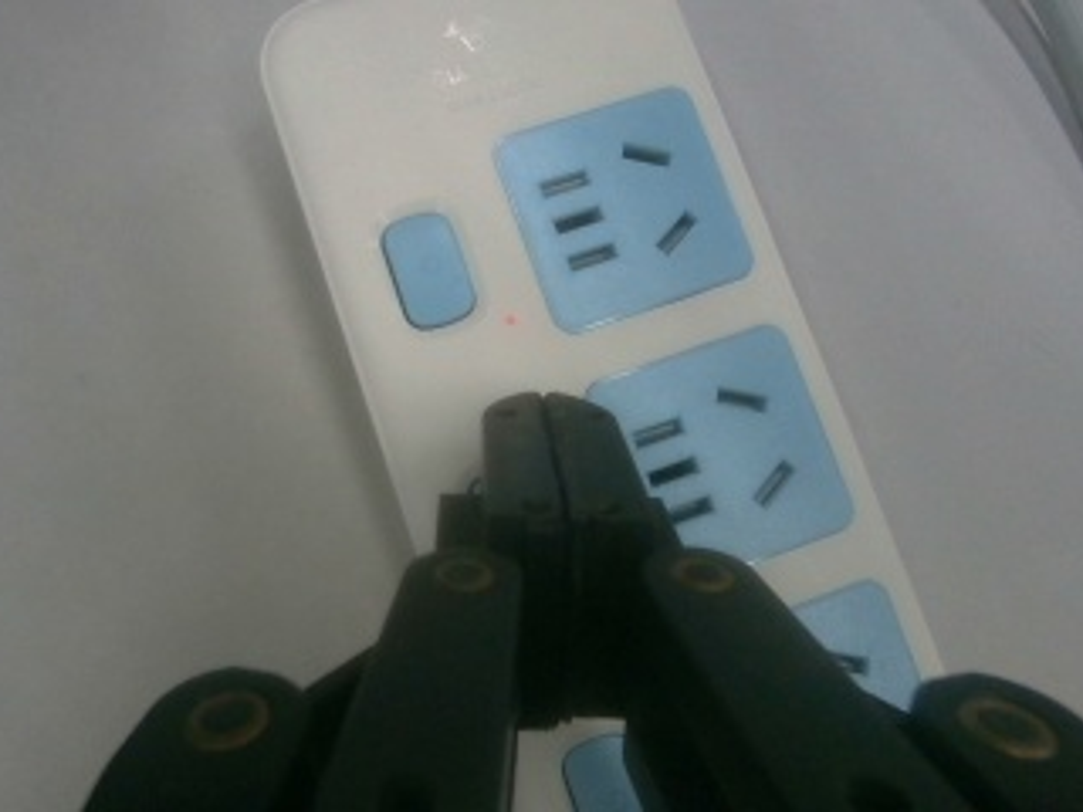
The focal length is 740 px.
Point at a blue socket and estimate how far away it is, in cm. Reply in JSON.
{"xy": [719, 444], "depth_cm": 11.3}
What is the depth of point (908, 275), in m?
0.149
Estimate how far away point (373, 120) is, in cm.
11.7
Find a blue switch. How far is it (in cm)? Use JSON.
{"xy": [424, 268], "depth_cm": 11.5}
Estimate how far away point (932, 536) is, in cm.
14.4
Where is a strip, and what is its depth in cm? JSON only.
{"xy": [336, 116], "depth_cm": 11.7}
